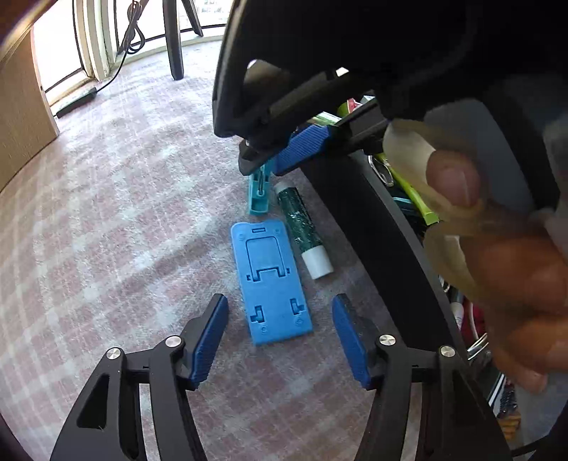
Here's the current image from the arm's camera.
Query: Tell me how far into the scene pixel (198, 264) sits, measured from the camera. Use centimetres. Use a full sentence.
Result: Pixel (198, 264) lies at roughly 12.7 centimetres from the camera.
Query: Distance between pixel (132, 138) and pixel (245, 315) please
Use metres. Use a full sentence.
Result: The actual distance between pixel (132, 138) and pixel (245, 315) is close to 0.180 metres.
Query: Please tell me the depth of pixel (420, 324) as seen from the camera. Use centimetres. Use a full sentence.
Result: The camera is separated from pixel (420, 324) by 11.6 centimetres.
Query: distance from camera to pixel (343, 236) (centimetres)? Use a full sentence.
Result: The distance between the lens and pixel (343, 236) is 15.6 centimetres.
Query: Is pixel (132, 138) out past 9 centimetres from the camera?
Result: yes
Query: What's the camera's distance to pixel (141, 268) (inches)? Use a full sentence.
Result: The estimated depth of pixel (141, 268) from the camera is 4.6 inches.
